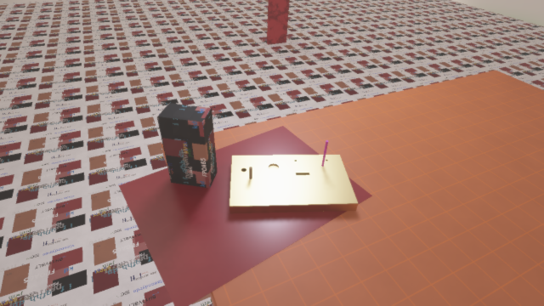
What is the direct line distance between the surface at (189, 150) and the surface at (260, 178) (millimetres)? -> 120 mm
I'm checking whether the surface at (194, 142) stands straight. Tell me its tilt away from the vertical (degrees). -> 0 deg
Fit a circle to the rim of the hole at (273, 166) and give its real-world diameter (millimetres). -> 18 mm
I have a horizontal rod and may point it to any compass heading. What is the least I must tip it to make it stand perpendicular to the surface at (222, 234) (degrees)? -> 90 deg
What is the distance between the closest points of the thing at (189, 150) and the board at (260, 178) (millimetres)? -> 25 mm
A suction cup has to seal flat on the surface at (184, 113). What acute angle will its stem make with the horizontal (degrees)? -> 90 deg
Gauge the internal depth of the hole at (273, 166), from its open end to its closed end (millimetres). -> 5 mm
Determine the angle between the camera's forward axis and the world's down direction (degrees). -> 52 deg
